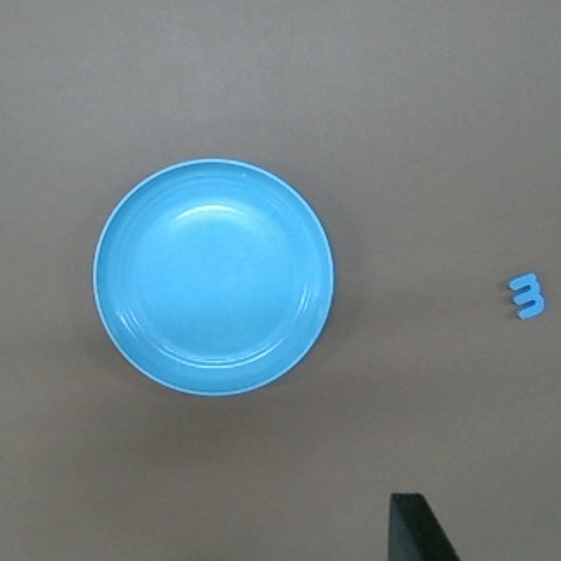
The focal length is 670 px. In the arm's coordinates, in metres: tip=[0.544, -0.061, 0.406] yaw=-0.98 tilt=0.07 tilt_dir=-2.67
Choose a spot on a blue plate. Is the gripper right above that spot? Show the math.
Blue plate: at (214, 273)
Where the gripper would land: (228, 253)
Offset right in the picture: about -0.012 m
Offset up in the picture: about -0.016 m
Picture right, in the arm's axes = (cos(yaw), sin(yaw)) = (cos(-0.98), sin(-0.98)) = (0.557, -0.830)
Picture up, in the arm's axes = (-sin(yaw), cos(yaw)) = (0.830, 0.557)
Move = offset right * picture right + offset up * picture up = -0.012 * (0.557, -0.830) + (-0.016) * (0.830, 0.557) = (-0.020, 0.001) m
Target = tip + move = (0.544, -0.061) + (-0.020, 0.001) = (0.524, -0.060) m
Distance to move = sqrt((-0.020)^2 + 0.001^2) = 0.02002 m
Lined up (within 0.02 m)? 0.02002 >= 0.02, so no
